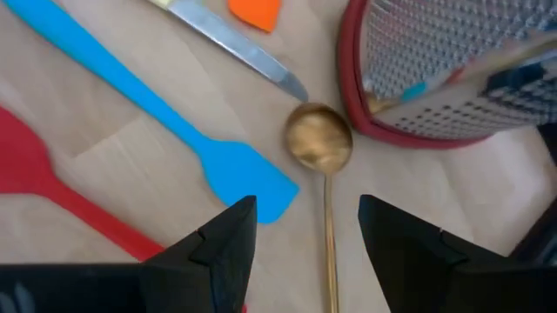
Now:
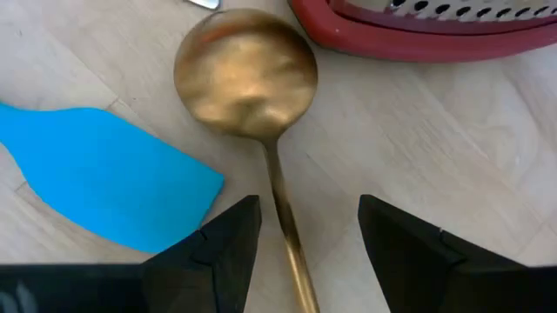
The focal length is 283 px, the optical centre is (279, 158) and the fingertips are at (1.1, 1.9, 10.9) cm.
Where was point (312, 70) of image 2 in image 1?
[349, 140]
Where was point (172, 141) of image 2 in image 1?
[276, 165]
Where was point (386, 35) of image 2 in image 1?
[387, 132]
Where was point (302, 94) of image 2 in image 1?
[343, 151]
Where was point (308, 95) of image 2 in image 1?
[346, 152]
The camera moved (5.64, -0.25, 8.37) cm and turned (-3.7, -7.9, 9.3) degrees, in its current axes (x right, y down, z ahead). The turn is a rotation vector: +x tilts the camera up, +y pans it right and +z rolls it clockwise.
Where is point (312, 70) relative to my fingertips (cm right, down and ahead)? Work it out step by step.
Same point in image 1: (349, 140)
Lens distortion: small
With the camera's turn undone = (349, 140) rotated by (3.7, 7.9, -9.3) degrees = (387, 105)
Parallax in x = 387 − 312 = 75 px
Pixels from centre = 387 − 279 = 108 px
Depth = (focal length × move right − pixels from centre × move ahead) ÷ parallax = (283 × 5.64 − 108 × 8.37) ÷ 75 = (1596.12 − 903.96) ÷ 75 = 692.16 ÷ 75 = 9.2 cm
Right of the camera = (x − centre x) × depth ÷ focal length = (312 − 279) × 9.2 ÷ 283 = 1.1 cm
Down from the camera = (y − centre y) × depth ÷ focal length = (70 − 158) × 9.2 ÷ 283 = -2.9 cm
Offset = (right, down, depth) − fingertips = (1.1, -2.9, 9.2) − (1.1, 1.9, 10.9) = (0.0, -4.8, -1.7) cm
Would closing now pinch that exact spot? no
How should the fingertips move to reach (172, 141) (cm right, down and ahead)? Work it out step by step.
Same point in image 1: (276, 165)
Lens distortion: small
With the camera's turn undone = (276, 165) rotated by (3.7, 7.9, -9.3) degrees = (315, 144)
Parallax in x = 315 − 172 = 143 px
Pixels from centre = 315 − 279 = 36 px
Depth = (focal length × move right − pixels from centre × move ahead) ÷ parallax = (283 × 5.64 − 36 × 8.37) ÷ 143 = (1596.12 − 301.32) ÷ 143 = 1294.8 ÷ 143 = 9.1 cm
Right of the camera = (x − centre x) × depth ÷ focal length = (172 − 279) × 9.1 ÷ 283 = -3.4 cm
Down from the camera = (y − centre y) × depth ÷ focal length = (141 − 158) × 9.1 ÷ 283 = -0.5 cm
Offset = (right, down, depth) − fingertips = (-3.4, -0.5, 9.1) − (1.1, 1.9, 10.9) = (-4.5, -2.4, -1.8) cm
Would closing now pinch that exact spot? no
